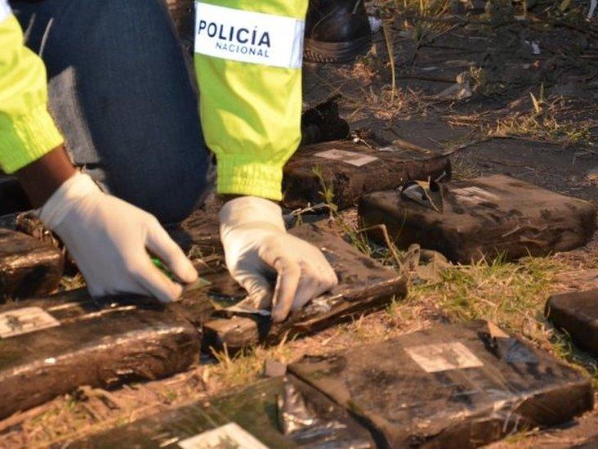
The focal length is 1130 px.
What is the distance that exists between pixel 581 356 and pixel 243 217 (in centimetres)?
84

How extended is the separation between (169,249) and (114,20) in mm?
875

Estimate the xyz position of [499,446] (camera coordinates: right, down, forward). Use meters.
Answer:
(0.39, 0.43, 2.18)

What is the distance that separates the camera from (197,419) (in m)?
2.09

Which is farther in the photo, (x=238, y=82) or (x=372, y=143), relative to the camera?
(x=372, y=143)

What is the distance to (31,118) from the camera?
237 cm

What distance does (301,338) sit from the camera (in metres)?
2.61

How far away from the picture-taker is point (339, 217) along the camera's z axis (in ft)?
10.8

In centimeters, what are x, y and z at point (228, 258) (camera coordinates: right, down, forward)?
(-17, 8, 265)

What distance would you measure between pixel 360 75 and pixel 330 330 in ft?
7.98

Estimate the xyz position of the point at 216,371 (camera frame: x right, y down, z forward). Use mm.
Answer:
(-177, 317, 2433)

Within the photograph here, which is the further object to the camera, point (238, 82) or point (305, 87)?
point (305, 87)

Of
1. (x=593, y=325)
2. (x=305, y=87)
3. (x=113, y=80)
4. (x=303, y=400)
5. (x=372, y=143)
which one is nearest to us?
(x=303, y=400)

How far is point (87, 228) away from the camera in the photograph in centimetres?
244

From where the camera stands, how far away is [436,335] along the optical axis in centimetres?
244

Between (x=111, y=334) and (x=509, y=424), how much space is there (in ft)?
2.68

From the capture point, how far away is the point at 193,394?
2.35m

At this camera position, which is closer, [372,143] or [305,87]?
[372,143]

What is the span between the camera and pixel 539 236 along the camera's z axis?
3061mm

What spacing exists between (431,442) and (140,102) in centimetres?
138

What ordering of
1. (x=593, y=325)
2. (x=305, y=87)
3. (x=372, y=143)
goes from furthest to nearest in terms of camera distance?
(x=305, y=87) → (x=372, y=143) → (x=593, y=325)

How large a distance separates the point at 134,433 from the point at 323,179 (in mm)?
1463

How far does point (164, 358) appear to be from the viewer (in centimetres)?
237
